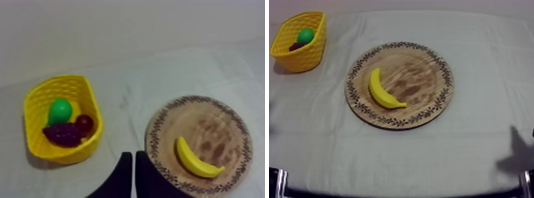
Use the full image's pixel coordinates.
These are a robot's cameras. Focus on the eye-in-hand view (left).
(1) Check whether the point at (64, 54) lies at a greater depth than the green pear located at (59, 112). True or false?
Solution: true
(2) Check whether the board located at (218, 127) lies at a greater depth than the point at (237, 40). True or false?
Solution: false
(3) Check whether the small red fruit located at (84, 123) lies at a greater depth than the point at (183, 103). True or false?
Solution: false
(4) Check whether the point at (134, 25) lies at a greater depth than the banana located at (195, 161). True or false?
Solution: true
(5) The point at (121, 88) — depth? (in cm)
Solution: about 66.5 cm
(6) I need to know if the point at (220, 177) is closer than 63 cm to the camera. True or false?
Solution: true
